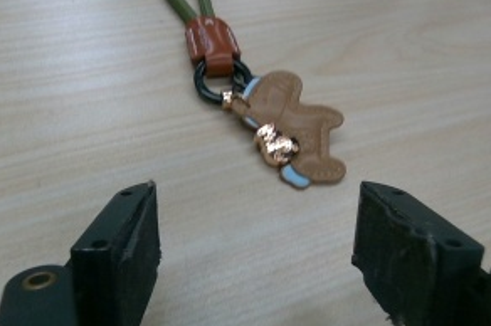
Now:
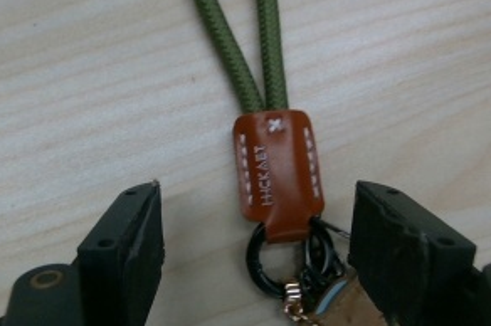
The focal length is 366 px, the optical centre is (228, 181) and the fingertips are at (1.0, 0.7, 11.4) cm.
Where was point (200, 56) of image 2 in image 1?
[166, 14]
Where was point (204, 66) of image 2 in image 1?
[169, 17]
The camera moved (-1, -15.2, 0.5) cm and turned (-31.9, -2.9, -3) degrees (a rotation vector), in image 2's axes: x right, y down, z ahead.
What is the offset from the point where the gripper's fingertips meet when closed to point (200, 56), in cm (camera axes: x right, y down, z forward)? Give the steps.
Match in image 1: (166, 14)
Lens distortion: small
Without the rotation = (166, 14) rotated by (31.9, 2.9, 3) degrees = (174, -372)
Disparity in y = -372 - 56 = -428 px
Pixels from centre = -372 - 181 = -553 px
Depth = (focal length * move down - pixels from centre * move ahead) / disparity = (366 * (-15.2) - (-553) * 0.5) / (-428) = (-5563.2 - (-276.5)) / (-428) = -5286.7 / (-428) = 12.4 cm
Right of the camera = (x - centre x) * depth / focal length = (200 - 228) * 12.4 / 366 = -0.9 cm
Down from the camera = (y - centre y) * depth / focal length = (56 - 181) * 12.4 / 366 = -4.2 cm
Offset = (right, down, depth) - fingertips = (-0.9, -4.2, 12.4) - (1.0, 0.7, 11.4) = (-1.9, -4.9, 1.0) cm
Would the fingertips close on that exact spot? no
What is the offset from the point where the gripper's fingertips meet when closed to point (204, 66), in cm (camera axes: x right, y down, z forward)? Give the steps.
Match in image 1: (169, 17)
Lens distortion: small
Without the rotation = (169, 17) rotated by (31.9, 2.9, 3) degrees = (179, -364)
Disparity in y = -364 - 66 = -430 px
Pixels from centre = -364 - 181 = -545 px
Depth = (focal length * move down - pixels from centre * move ahead) / disparity = (366 * (-15.2) - (-545) * 0.5) / (-430) = (-5563.2 - (-272.5)) / (-430) = -5290.7 / (-430) = 12.3 cm
Right of the camera = (x - centre x) * depth / focal length = (204 - 228) * 12.3 / 366 = -0.8 cm
Down from the camera = (y - centre y) * depth / focal length = (66 - 181) * 12.3 / 366 = -3.9 cm
Offset = (right, down, depth) - fingertips = (-0.8, -3.9, 12.3) - (1.0, 0.7, 11.4) = (-1.8, -4.6, 0.9) cm
Would the fingertips close on that exact spot? no
